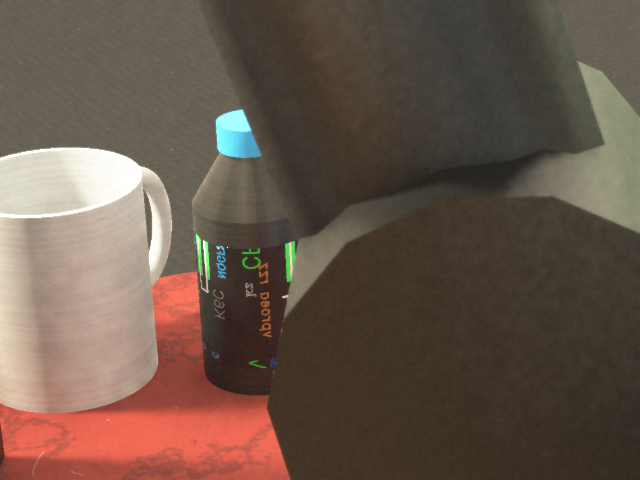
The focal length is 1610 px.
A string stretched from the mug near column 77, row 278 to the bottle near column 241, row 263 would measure 3.0 inches.
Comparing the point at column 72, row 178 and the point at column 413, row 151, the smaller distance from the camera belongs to the point at column 413, row 151.
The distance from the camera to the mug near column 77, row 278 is 29.4 inches.
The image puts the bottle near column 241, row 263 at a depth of 29.6 inches.
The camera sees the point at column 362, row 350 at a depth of 14.6 inches.
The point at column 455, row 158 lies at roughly 14.5 inches from the camera.
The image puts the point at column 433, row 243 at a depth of 14.1 inches.
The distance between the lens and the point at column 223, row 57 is 15.3 inches.
